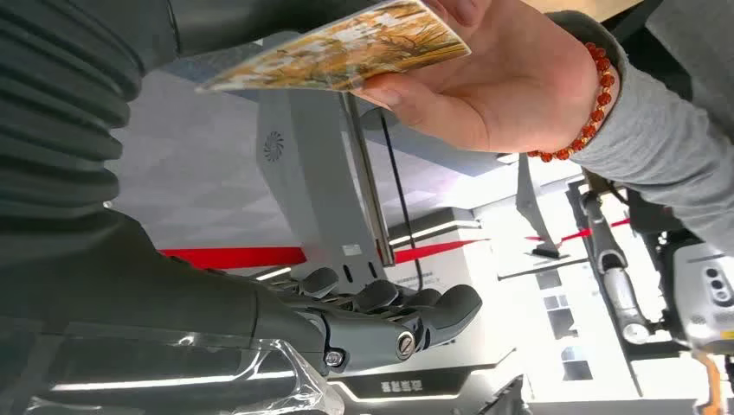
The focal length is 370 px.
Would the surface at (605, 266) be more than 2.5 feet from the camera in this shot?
yes
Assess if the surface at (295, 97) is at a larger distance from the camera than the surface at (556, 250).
no
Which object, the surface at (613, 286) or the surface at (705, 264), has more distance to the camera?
the surface at (613, 286)
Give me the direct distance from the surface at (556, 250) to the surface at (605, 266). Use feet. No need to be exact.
5 feet
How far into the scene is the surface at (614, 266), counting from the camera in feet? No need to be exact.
5 feet
